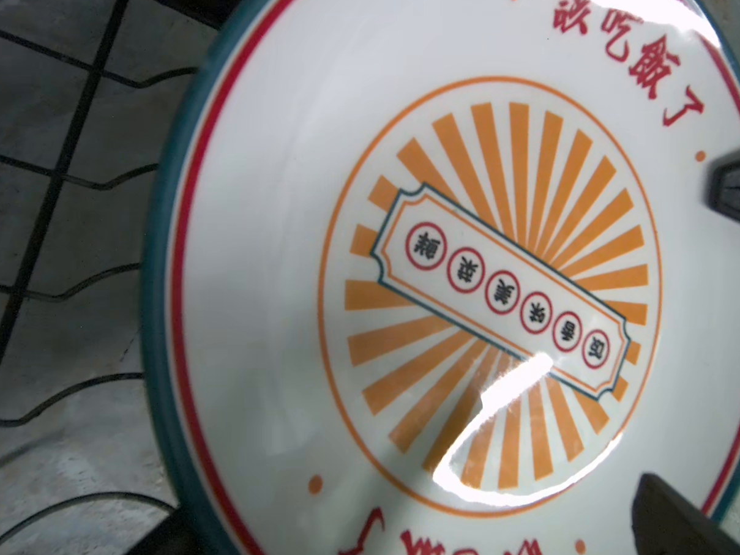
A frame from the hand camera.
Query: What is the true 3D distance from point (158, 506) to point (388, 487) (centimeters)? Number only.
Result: 10.1
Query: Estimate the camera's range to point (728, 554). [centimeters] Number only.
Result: 6.2
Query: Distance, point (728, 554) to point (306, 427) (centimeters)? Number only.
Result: 8.2
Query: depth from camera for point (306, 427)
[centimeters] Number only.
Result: 9.8
